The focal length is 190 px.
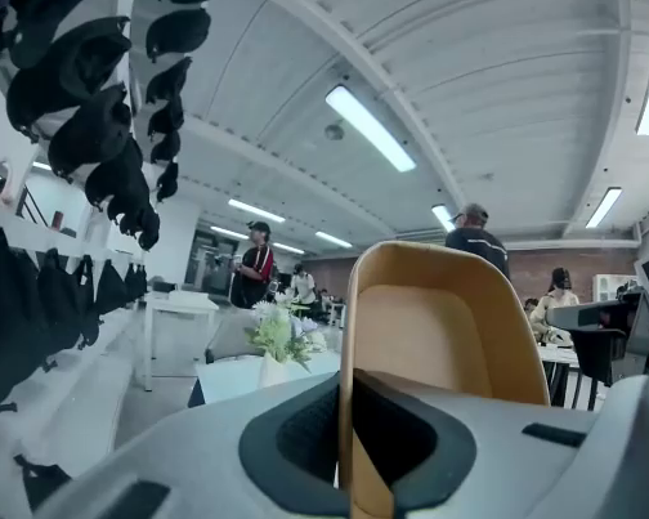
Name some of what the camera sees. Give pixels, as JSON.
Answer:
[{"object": "container", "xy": [447, 330]}]

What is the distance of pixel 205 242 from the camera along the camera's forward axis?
4948mm

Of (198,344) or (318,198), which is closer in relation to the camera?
(198,344)

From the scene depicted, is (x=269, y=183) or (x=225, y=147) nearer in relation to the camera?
(x=225, y=147)

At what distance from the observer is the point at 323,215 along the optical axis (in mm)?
4463

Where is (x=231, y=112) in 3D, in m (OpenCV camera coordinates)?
(-1.121, -1.740, 1.941)

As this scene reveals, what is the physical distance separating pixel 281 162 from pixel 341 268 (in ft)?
11.018

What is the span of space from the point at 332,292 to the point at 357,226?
6.396 ft

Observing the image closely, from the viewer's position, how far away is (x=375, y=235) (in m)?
4.816

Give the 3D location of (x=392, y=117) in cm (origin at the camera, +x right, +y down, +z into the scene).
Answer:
(66.6, -148.7, 172.6)

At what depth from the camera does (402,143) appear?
80.26 inches

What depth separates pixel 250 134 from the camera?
90.52 inches

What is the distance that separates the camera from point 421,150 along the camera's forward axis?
2.040 m

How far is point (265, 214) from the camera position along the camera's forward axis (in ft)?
12.559

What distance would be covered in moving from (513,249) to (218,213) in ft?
23.493

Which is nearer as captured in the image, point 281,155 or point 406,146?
point 406,146

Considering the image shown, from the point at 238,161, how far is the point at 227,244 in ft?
9.756

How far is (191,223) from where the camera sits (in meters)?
4.533
